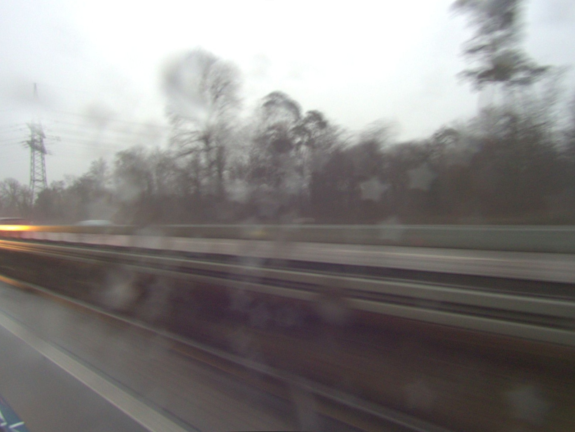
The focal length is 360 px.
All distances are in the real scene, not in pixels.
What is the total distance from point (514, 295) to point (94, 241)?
8.48 metres

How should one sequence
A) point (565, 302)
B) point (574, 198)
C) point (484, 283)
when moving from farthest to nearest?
1. point (484, 283)
2. point (574, 198)
3. point (565, 302)

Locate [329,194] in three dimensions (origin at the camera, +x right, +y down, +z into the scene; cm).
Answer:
(46, -23, 399)

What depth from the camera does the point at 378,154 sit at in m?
38.7

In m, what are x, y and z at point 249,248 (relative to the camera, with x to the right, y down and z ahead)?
(-0.52, 0.43, 4.82)

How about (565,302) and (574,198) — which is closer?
(565,302)

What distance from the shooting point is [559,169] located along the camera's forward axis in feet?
9.90

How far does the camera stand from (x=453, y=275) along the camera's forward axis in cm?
371

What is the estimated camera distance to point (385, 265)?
419cm

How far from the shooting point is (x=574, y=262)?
9.11 ft

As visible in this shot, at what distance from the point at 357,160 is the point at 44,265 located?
3162 cm

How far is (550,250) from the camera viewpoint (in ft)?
9.42

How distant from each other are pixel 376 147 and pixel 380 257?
37.1 metres

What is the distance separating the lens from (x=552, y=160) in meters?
3.00

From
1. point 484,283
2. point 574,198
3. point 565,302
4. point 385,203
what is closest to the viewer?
point 565,302

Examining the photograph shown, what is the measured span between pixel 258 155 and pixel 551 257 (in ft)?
158

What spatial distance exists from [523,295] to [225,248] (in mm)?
3449

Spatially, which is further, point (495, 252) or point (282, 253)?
point (282, 253)

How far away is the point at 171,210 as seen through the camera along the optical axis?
4974 centimetres

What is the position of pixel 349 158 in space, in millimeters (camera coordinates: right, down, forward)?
(7476, -6753, 43809)

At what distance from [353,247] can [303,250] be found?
0.60m

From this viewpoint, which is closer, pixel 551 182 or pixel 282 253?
pixel 551 182

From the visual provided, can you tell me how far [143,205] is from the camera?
54563 millimetres
